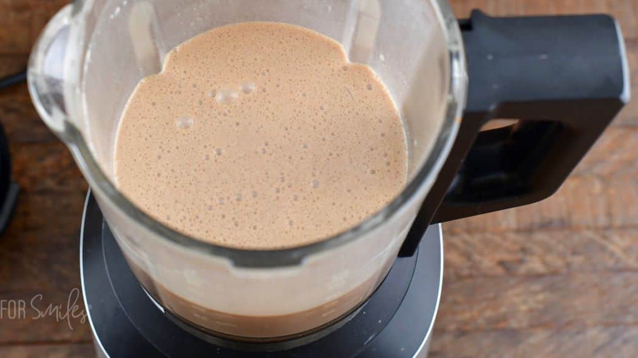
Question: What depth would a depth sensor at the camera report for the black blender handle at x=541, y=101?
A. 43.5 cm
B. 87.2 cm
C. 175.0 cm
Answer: A.

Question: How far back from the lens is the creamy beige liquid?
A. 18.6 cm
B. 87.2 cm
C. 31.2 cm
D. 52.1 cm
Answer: D.

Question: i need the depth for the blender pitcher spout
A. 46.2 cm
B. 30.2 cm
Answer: A.

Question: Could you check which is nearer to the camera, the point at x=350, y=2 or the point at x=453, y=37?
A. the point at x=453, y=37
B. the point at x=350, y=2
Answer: A.

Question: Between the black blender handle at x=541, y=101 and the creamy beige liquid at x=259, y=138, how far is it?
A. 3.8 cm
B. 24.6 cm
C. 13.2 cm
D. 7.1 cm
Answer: C.

